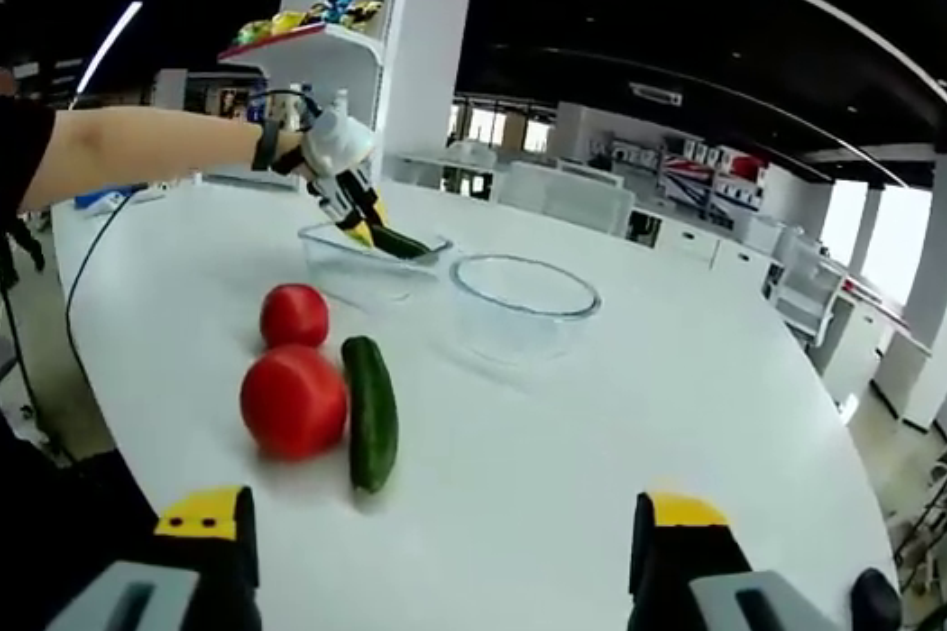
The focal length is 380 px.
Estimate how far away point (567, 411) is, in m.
0.318
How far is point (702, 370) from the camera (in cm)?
40.6
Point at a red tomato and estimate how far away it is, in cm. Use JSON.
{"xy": [294, 393], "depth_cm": 21.8}
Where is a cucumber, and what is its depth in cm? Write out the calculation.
Position in the image: (374, 428)
Endpoints: (351, 415), (396, 412)
Size in pixels = sqrt((396 - 351)**2 + (415 - 412)**2) = 45 px
Real size ~ 3.1 cm
Depth = focal length * real size / size in pixels = 380 * 3.1 / 45 = 26.2 cm
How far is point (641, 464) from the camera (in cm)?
26.3
